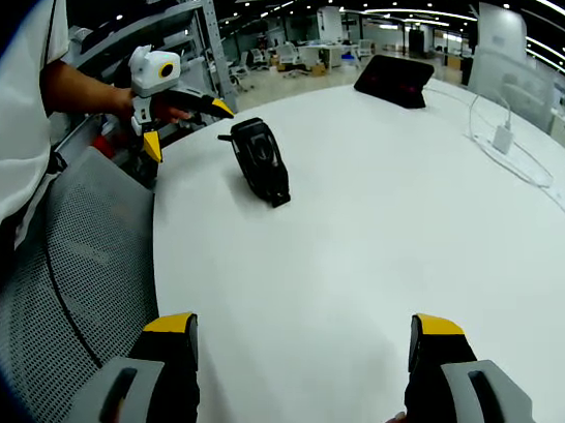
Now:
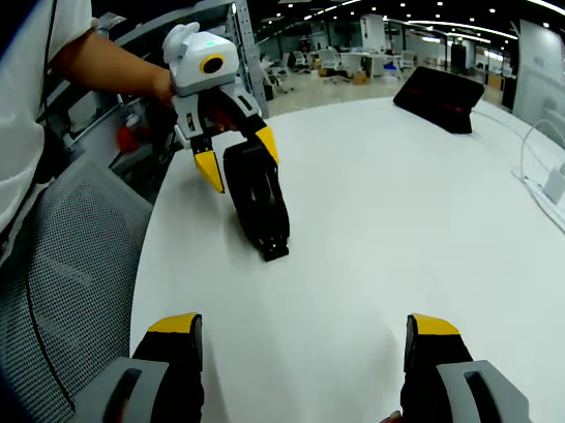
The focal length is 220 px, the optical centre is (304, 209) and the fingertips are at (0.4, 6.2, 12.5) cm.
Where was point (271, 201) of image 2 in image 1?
[274, 162]
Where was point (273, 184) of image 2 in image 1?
[274, 147]
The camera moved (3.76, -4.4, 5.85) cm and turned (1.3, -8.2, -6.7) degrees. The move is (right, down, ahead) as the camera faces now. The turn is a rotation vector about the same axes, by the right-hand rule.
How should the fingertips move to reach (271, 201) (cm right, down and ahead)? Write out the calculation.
Match in image 1: (274, 162)
Lens distortion: small
Without the rotation = (274, 162) rotated by (-1.3, 8.2, 6.7) degrees = (311, 166)
Shift in x = 311 - 271 = 40 px
Pixels from centre = 311 - 304 = 7 px
Depth = (focal length * move right - pixels from centre * move ahead) / shift = (220 * 3.76 - 7 * 5.85) / 40 = (827.2 - 40.95) / 40 = 786.25 / 40 = 19.7 cm
Right of the camera = (x - centre x) * depth / focal length = (271 - 304) * 19.7 / 220 = -3.0 cm
Down from the camera = (y - centre y) * depth / focal length = (201 - 209) * 19.7 / 220 = -0.7 cm
From the fingertips = (right, down, depth) - fingertips = (-3.0, -0.7, 19.7) - (0.4, 6.2, 12.5) = (-3.4, -6.9, 7.2) cm
Between the fingers? no
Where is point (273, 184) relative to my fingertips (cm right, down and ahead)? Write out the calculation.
Match in image 1: (274, 147)
Lens distortion: small
Without the rotation = (274, 147) rotated by (-1.3, 8.2, 6.7) degrees = (313, 152)
Shift in x = 313 - 273 = 40 px
Pixels from centre = 313 - 304 = 9 px
Depth = (focal length * move right - pixels from centre * move ahead) / shift = (220 * 3.76 - 9 * 5.85) / 40 = (827.2 - 52.65) / 40 = 774.55 / 40 = 19.4 cm
Right of the camera = (x - centre x) * depth / focal length = (273 - 304) * 19.4 / 220 = -2.7 cm
Down from the camera = (y - centre y) * depth / focal length = (184 - 209) * 19.4 / 220 = -2.2 cm
From the fingertips = (right, down, depth) - fingertips = (-2.7, -2.2, 19.4) - (0.4, 6.2, 12.5) = (-3.1, -8.4, 6.9) cm
Between the fingers? no
